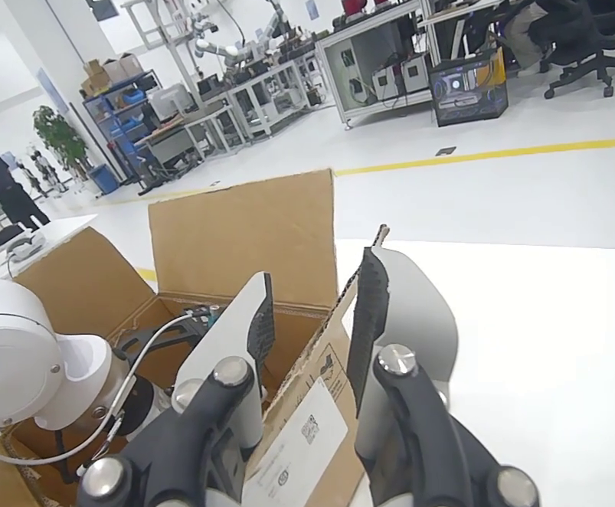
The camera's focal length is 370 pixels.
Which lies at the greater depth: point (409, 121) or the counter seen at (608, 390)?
Point (409, 121).
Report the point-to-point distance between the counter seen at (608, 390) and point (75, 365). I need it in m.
0.46 m.
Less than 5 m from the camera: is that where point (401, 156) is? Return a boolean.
True
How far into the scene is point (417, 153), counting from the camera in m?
2.61 m.
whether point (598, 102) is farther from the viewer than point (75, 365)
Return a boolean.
True
